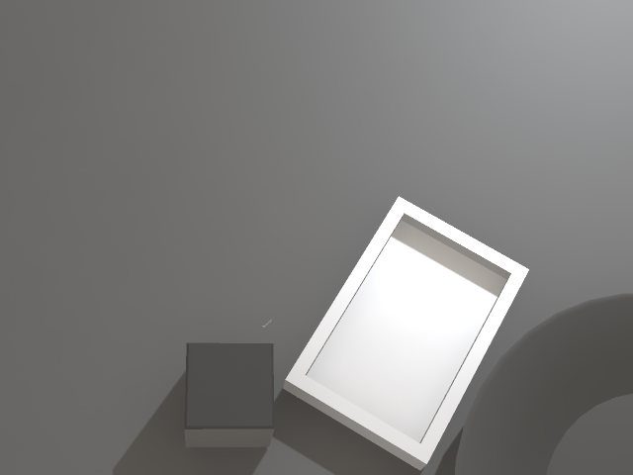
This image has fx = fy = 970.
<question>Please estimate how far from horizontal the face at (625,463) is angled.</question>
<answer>0 degrees</answer>
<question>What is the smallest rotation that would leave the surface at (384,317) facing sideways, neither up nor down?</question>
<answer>90 degrees</answer>
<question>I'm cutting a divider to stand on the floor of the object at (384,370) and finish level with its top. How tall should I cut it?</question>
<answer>8 millimetres</answer>
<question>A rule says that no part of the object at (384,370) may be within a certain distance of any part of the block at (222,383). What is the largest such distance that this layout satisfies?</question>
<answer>7 millimetres</answer>
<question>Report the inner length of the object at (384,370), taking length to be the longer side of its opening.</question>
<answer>97 millimetres</answer>
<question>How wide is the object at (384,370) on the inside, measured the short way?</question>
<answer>60 millimetres</answer>
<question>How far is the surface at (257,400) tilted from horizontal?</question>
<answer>0 degrees</answer>
